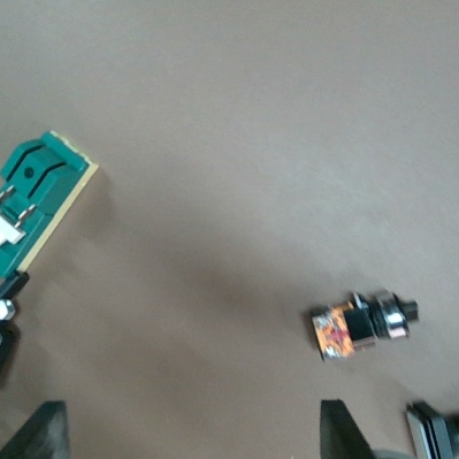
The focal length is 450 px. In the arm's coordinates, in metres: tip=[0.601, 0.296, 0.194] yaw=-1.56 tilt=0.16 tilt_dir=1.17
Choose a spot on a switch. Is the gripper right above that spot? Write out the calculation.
Switch: at (32, 197)
Where the gripper would land: (243, 314)
Error right in the picture ≈ -0.154 m
Error up in the picture ≈ 0.097 m
Picture right, in the arm's axes = (cos(yaw), sin(yaw)) = (cos(-1.56), sin(-1.56)) = (0.011, -1.000)
Picture up, in the arm's axes = (-sin(yaw), cos(yaw)) = (1.000, 0.011)
Move = error right × picture right + error up × picture up = -0.154 × (0.011, -1.000) + 0.097 × (1.000, 0.011) = (0.095, 0.155) m
New position = tip + move = (0.601, 0.296) + (0.095, 0.155) = (0.696, 0.451) m
Length of the move = √(0.095² + 0.155²) = 0.182 m
Lined up (within 0.02 m)? 0.182 ≥ 0.02, so no
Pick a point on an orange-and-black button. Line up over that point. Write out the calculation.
Orange-and-black button: at (362, 320)
Where the gripper would land: (243, 314)
Error right in the picture ≈ 0.090 m
Error up in the picture ≈ 0.001 m
Picture right, in the arm's axes = (cos(yaw), sin(yaw)) = (cos(-1.56), sin(-1.56)) = (0.011, -1.000)
Picture up, in the arm's axes = (-sin(yaw), cos(yaw)) = (1.000, 0.011)
Move = error right × picture right + error up × picture up = 0.090 × (0.011, -1.000) + 0.001 × (1.000, 0.011) = (0.002, -0.090) m
New position = tip + move = (0.601, 0.296) + (0.002, -0.090) = (0.603, 0.206) m
Length of the move = √(0.002² + (-0.090)²) = 0.090 m
Lined up before the move (within 0.02 m)? 0.090 ≥ 0.02, so no
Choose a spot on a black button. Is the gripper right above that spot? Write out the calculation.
Black button: at (454, 431)
Where the gripper would land: (243, 314)
Error right in the picture ≈ 0.160 m
Error up in the picture ≈ -0.085 m
Picture right, in the arm's axes = (cos(yaw), sin(yaw)) = (cos(-1.56), sin(-1.56)) = (0.011, -1.000)
Picture up, in the arm's axes = (-sin(yaw), cos(yaw)) = (1.000, 0.011)
Move = error right × picture right + error up × picture up = 0.160 × (0.011, -1.000) + (-0.085) × (1.000, 0.011) = (-0.083, -0.161) m
New position = tip + move = (0.601, 0.296) + (-0.083, -0.161) = (0.518, 0.135) m
Length of the move = √((-0.083)² + (-0.161)²) = 0.181 m
Lined up (within 0.02 m)? 0.181 ≥ 0.02, so no
